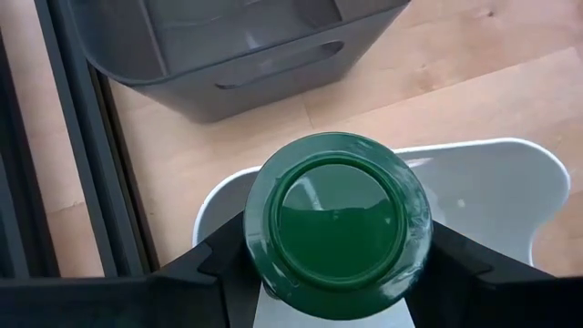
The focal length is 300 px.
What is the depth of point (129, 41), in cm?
17.2
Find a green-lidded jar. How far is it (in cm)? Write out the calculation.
Pixel: (339, 214)
Edge pixels: (248, 196), (426, 255)
Span in the image = sqrt((426 - 248)^2 + (255 - 196)^2) = 188 px
True span: about 4.6 cm
Distance = focal length * true span / span in the image = 300 * 4.6 / 188 = 7.3 cm
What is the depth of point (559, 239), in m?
0.18
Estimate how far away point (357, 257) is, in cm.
7.0
